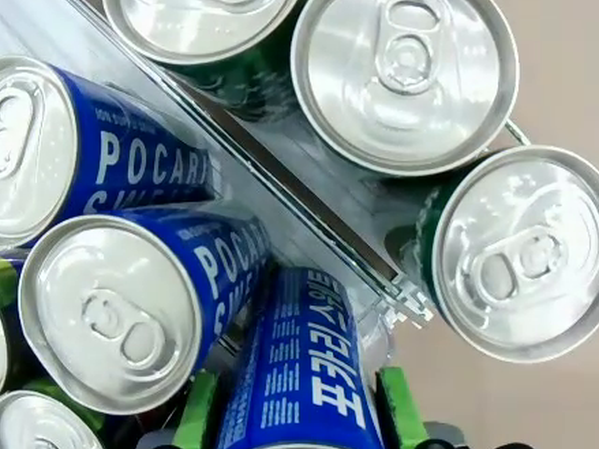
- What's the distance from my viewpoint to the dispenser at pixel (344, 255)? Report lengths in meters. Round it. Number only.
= 0.25
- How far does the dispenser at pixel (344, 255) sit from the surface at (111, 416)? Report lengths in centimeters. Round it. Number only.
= 14
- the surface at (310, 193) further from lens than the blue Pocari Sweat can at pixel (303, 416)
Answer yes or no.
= Yes
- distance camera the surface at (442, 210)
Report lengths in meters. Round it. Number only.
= 0.11
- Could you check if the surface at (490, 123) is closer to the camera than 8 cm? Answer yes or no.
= No
